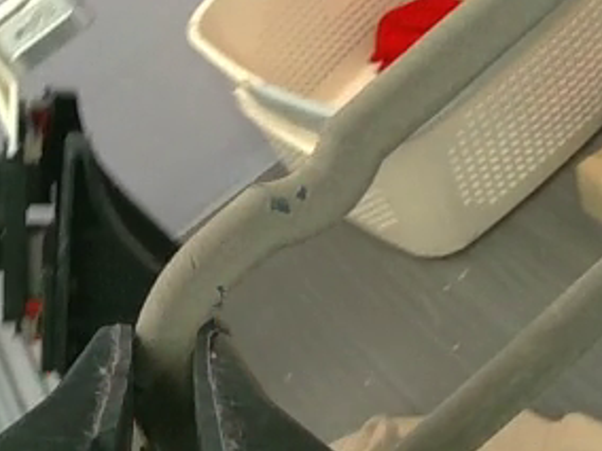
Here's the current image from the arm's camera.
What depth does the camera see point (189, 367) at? 13.5 centimeters
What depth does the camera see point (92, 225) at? 33.1 centimeters
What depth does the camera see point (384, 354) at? 68.8 centimeters
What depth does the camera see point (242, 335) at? 74.9 centimeters
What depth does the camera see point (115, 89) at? 78.9 centimeters
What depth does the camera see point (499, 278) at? 69.5 centimeters
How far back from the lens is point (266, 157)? 89.6 centimeters
